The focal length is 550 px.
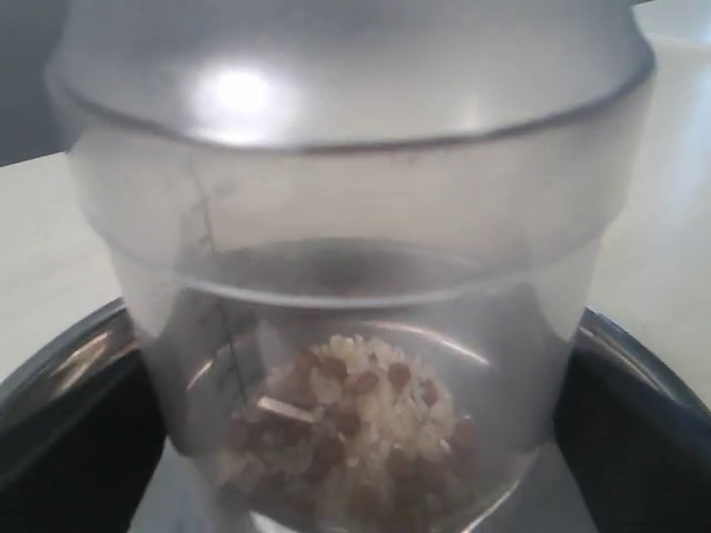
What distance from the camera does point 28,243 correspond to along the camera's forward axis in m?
0.327

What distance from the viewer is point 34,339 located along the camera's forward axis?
0.849 feet

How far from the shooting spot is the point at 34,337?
0.854 ft

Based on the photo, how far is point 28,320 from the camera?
270mm

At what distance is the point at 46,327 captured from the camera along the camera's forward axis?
266mm

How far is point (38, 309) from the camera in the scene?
0.277 m

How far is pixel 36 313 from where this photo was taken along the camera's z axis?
27.4 centimetres

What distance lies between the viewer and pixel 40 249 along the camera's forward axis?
323 millimetres
